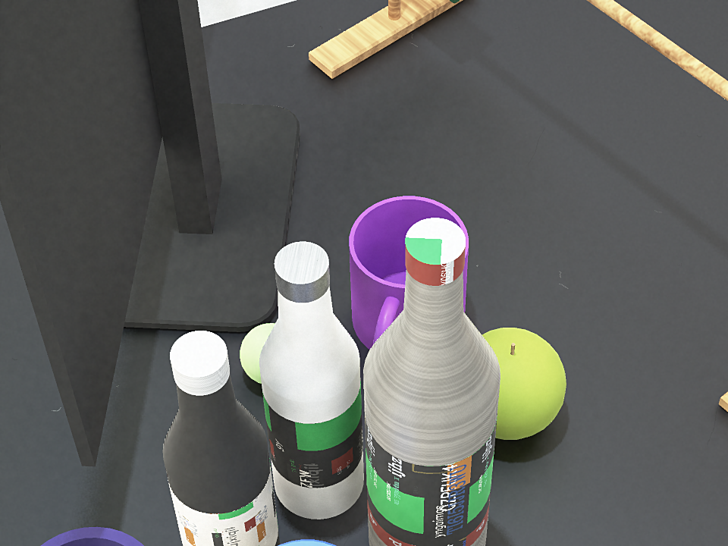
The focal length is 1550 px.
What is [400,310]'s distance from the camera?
1.04m

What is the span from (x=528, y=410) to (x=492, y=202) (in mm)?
228

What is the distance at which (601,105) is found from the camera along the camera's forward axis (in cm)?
124.3

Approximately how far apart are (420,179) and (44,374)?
1.058 ft

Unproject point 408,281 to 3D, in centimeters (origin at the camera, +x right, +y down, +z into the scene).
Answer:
(2.2, 0.4, 78.6)

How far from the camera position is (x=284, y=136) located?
1.21 meters

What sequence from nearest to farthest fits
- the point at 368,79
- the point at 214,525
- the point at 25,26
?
the point at 25,26, the point at 214,525, the point at 368,79

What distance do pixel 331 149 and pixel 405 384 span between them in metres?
0.42

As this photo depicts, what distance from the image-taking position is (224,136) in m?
1.22

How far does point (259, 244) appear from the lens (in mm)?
1147

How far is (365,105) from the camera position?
1.25m

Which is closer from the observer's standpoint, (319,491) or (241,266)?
(319,491)

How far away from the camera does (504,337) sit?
102.0cm

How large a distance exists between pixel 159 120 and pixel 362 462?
27.4 cm

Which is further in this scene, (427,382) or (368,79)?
(368,79)

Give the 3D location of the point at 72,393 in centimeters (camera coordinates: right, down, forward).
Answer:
(-16.1, 6.6, 85.6)

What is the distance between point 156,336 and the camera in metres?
1.11
